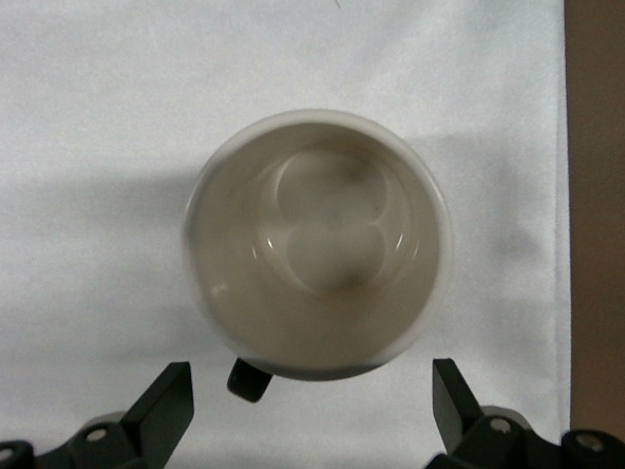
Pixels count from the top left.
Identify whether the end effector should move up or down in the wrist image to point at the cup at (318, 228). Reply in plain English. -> Camera frame says up.
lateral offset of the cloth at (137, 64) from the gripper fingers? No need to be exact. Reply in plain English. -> Roughly 10 cm to the left.
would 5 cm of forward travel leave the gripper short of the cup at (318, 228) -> Yes.
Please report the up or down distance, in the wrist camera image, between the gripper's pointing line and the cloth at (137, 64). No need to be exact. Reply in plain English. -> Should be 14 cm up.
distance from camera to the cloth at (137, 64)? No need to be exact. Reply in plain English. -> About 22 cm from the camera.
